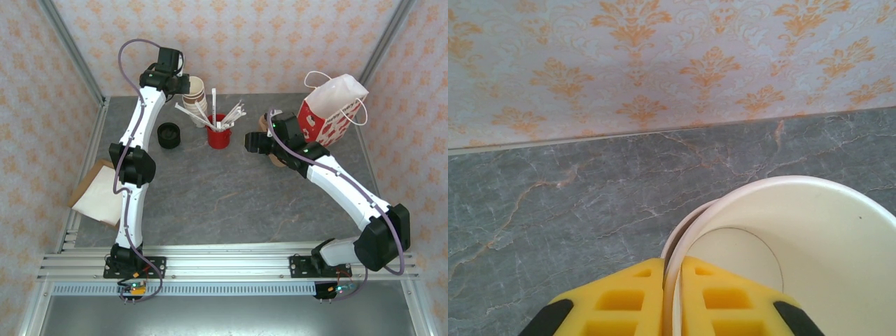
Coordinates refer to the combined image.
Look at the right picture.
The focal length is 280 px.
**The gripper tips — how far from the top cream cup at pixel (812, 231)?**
About 6.2 centimeters.

